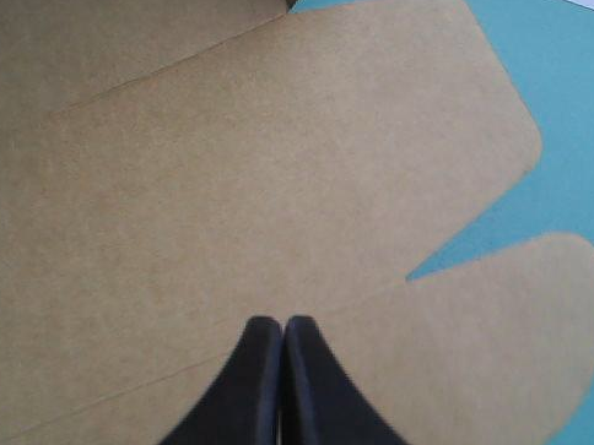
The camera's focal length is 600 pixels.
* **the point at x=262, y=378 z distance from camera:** 9 cm
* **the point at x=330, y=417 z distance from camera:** 8 cm
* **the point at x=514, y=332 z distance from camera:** 45 cm
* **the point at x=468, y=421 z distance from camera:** 41 cm
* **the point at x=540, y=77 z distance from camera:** 61 cm
